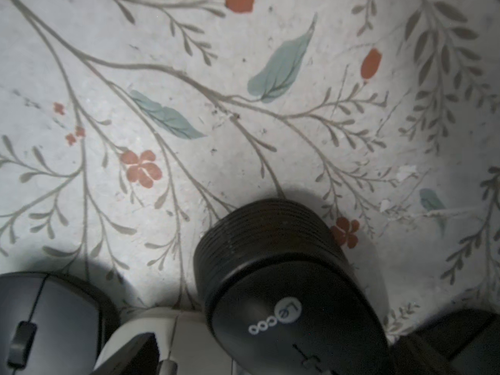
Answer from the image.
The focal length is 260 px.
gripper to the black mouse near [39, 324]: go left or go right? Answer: Left, judging by the image.
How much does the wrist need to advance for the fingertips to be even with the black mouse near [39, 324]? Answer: About 8 millimeters along the axis.
